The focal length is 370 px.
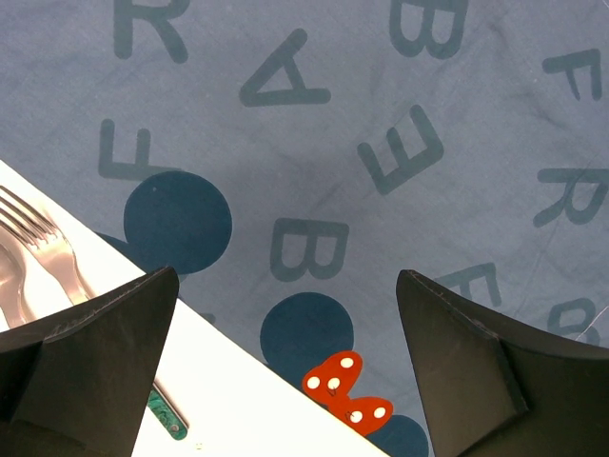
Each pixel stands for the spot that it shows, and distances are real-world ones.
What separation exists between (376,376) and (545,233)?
17.4 cm

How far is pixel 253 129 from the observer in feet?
0.820

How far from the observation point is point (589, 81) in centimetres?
27.2

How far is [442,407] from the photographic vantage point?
0.338ft

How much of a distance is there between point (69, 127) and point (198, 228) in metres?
0.103

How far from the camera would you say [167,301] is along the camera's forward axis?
140 mm

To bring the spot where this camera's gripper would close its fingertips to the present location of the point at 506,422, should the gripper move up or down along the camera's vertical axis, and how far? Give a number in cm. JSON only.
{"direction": "down", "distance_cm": 1.9}

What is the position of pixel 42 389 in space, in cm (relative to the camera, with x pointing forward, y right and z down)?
(7.3, -5.1, 3.1)

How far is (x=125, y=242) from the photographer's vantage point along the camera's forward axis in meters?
0.253

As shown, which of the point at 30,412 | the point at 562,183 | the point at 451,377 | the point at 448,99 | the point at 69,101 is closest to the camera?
the point at 30,412

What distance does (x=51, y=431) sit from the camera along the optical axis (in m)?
0.076

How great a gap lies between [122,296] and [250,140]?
165mm

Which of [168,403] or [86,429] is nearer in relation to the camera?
[86,429]

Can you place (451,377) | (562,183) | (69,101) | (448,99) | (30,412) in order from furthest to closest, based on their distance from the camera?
(562,183), (448,99), (69,101), (451,377), (30,412)

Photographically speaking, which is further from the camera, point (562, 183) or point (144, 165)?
point (562, 183)

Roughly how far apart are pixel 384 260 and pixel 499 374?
204 mm

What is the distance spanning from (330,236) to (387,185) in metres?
0.055

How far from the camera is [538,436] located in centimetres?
6.5

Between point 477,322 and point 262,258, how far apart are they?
0.189 metres

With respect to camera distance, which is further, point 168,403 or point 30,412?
point 168,403

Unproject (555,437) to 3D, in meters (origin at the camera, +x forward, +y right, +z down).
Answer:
(0.062, 0.043, 0.034)

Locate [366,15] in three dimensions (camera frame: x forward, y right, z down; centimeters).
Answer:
(24.6, 4.4, -14.6)

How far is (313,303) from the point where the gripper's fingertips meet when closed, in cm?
13.1

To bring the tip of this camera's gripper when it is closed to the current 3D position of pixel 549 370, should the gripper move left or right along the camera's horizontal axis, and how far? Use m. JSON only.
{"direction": "right", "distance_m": 0.045}

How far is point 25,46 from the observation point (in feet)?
0.741

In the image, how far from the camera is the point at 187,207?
254 mm

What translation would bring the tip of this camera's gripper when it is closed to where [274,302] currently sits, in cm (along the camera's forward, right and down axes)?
(12.2, -1.4, 3.3)
